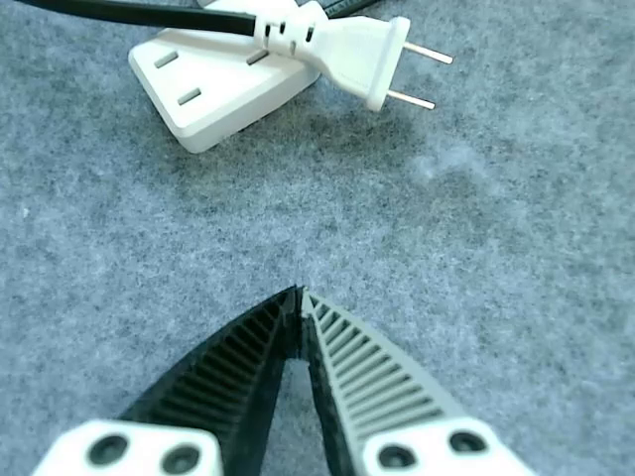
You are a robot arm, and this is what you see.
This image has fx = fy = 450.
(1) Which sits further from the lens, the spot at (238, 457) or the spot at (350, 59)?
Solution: The spot at (350, 59).
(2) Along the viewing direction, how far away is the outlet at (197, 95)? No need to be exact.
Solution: ~123 millimeters.
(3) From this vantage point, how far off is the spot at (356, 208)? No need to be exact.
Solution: ~133 millimeters.
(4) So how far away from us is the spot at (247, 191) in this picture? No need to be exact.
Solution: ~133 millimeters.
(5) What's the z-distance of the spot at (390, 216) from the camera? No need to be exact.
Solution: ~132 millimeters.
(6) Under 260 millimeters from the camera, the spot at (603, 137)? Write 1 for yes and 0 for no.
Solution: 1
